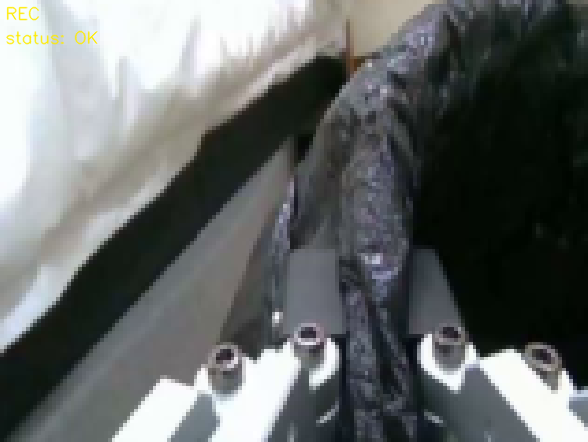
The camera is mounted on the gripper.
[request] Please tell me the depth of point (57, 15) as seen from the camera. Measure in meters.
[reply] 0.360 m
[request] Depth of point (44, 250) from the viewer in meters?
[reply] 0.344 m
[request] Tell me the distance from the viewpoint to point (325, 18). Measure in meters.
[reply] 1.039 m
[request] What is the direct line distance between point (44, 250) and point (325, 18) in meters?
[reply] 0.843 m
